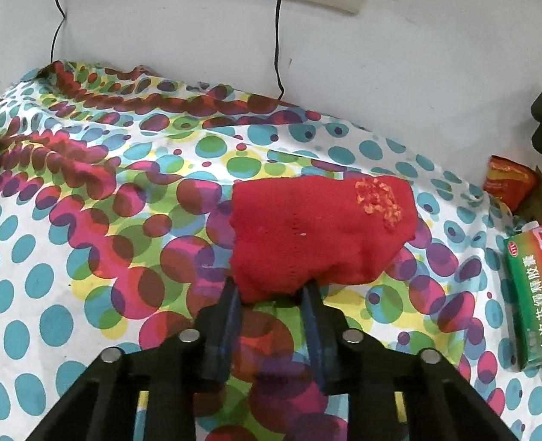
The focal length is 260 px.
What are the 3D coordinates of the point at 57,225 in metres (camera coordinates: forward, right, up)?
(0.136, -0.145, -0.004)

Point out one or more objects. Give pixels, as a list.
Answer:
- orange packet (507, 181)
- dotted tablecloth (37, 292)

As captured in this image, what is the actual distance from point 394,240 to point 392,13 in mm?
198

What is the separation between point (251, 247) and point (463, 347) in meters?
0.123

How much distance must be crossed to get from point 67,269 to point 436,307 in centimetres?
22.5

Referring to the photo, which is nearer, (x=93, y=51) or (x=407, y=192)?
(x=407, y=192)

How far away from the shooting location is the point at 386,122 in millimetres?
234

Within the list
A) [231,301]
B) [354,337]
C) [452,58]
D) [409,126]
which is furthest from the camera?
[409,126]

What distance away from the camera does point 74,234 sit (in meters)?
0.135

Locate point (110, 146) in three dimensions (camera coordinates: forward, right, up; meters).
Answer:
(0.192, -0.139, 0.064)

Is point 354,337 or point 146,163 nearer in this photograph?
point 354,337

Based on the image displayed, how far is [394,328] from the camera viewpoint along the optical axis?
12.5 centimetres

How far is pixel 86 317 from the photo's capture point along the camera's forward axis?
0.106m

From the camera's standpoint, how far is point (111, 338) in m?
0.103

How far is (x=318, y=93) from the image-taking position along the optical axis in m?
0.239

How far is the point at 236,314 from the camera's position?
0.101 meters

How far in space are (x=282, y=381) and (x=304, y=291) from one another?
44mm

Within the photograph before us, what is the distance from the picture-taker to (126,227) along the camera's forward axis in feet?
0.474
